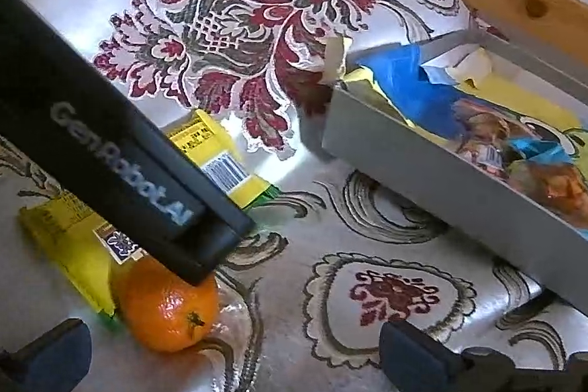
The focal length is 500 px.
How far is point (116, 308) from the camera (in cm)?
17.7
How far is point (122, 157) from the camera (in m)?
0.092
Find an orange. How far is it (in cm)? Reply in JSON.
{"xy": [165, 312], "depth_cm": 16.6}
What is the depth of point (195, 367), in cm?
16.7
